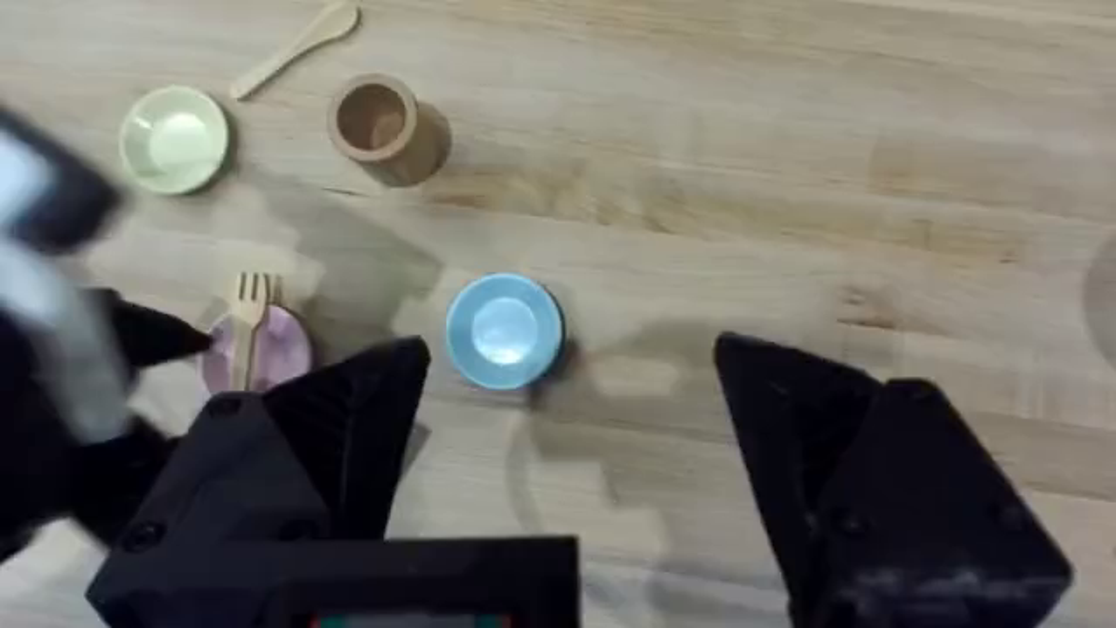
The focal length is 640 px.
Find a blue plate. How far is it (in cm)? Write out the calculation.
Pixel: (506, 328)
Endpoints: (445, 332), (565, 332)
Span in pixels = 565 - 445 = 120 px
True span ≈ 8.1 cm
Distance from the camera = focal length * true span / span in pixels = 640 * 8.1 / 120 = 43.2 cm
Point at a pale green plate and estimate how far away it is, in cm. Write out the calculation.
Pixel: (171, 138)
Endpoints: (119, 140), (231, 140)
Span in pixels = 231 - 119 = 112 px
True span ≈ 8.3 cm
Distance from the camera = focal length * true span / span in pixels = 640 * 8.3 / 112 = 47.4 cm
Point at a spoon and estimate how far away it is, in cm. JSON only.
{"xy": [299, 49], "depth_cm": 46.5}
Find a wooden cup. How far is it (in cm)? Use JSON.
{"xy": [379, 124], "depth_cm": 42.9}
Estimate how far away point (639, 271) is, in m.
0.436
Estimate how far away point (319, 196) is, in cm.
45.5
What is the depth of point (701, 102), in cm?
44.5
